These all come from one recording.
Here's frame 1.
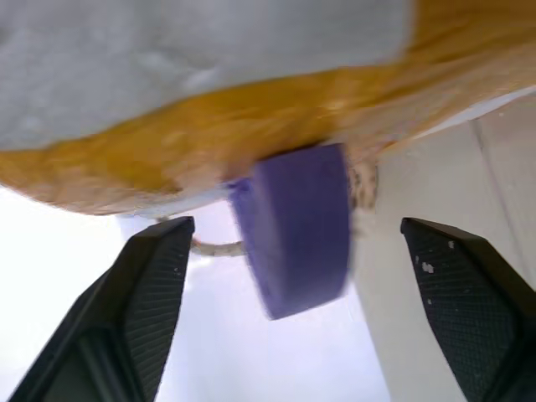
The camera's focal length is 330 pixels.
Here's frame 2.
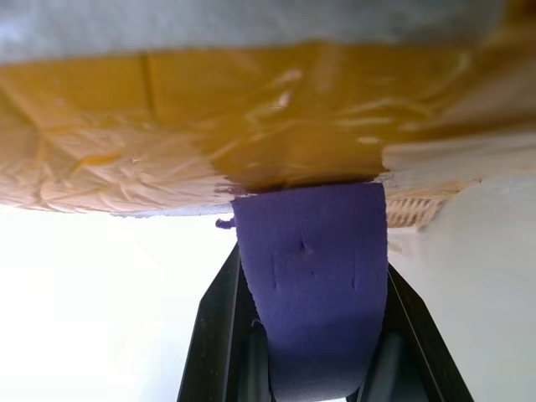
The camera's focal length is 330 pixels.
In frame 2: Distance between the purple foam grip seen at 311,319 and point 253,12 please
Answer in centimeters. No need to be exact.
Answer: Around 5 centimeters.
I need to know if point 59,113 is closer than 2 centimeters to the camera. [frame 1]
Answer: no
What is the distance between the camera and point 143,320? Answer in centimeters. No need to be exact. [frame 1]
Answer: That's 7 centimeters.
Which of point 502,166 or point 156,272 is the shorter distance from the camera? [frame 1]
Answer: Point 156,272 is closer.
